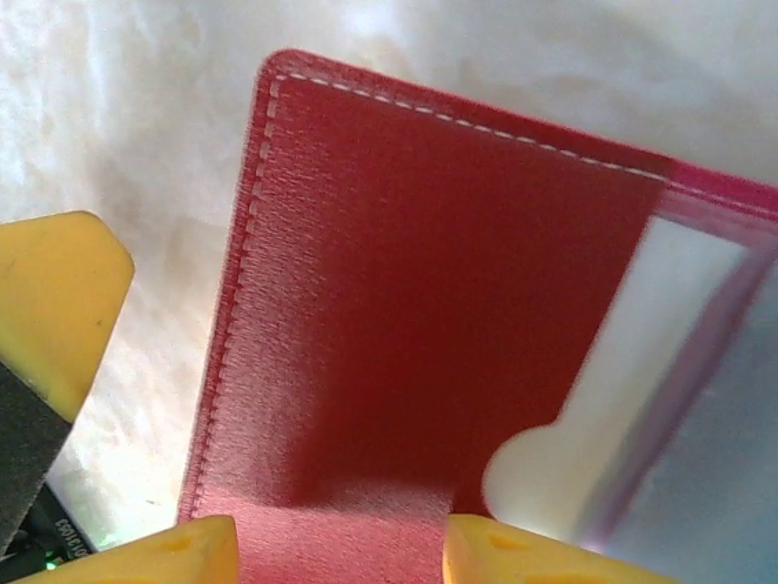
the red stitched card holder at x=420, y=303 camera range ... 8.5 cm
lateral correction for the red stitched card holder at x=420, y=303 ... right
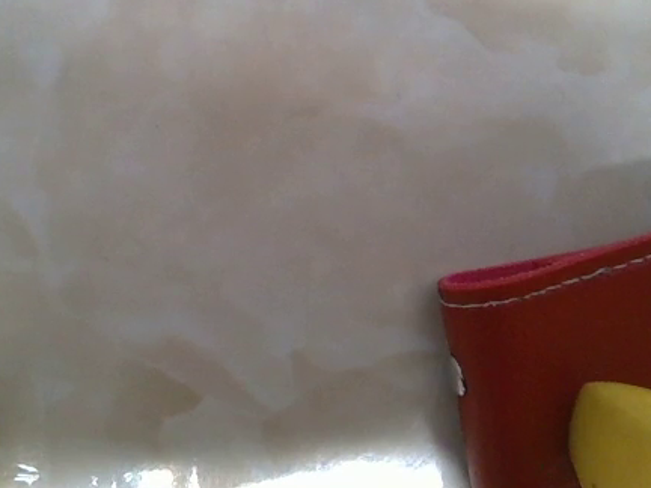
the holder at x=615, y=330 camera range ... 9.5 cm
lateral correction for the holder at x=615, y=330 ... right
